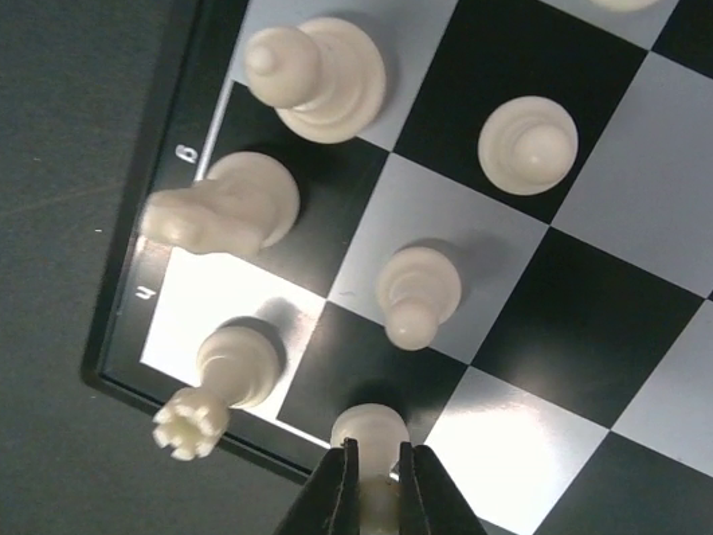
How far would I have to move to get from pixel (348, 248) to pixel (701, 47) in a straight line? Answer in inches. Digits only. 2.6
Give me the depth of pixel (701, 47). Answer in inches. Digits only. 3.2
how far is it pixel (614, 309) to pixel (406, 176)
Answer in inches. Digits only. 1.8
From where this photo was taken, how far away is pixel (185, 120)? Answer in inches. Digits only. 3.9
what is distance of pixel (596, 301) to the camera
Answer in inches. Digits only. 3.8
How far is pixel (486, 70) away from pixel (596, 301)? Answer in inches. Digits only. 1.8
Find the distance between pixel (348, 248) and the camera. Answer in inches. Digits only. 4.0
